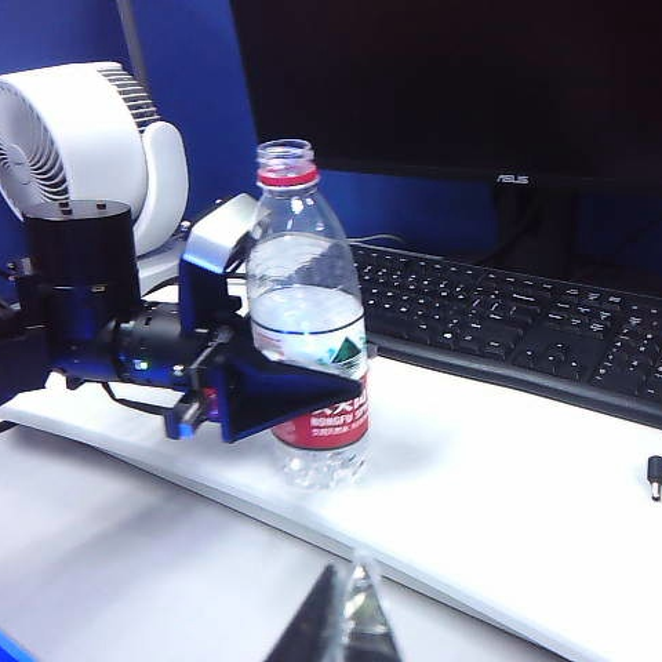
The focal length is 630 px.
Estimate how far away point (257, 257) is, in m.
0.345
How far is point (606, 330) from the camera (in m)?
0.536
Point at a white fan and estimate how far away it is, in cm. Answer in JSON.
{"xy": [71, 131], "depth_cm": 69.6}
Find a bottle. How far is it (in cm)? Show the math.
Location: (304, 295)
Endpoints: (252, 320), (361, 306)
Span in pixels = √((361 − 252)² + (320 − 306)²) = 110 px
True span ≈ 6.4 cm
Distance = focal length × true span / span in pixels = 630 × 6.4 / 110 = 36.7 cm
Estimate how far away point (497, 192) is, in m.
0.633
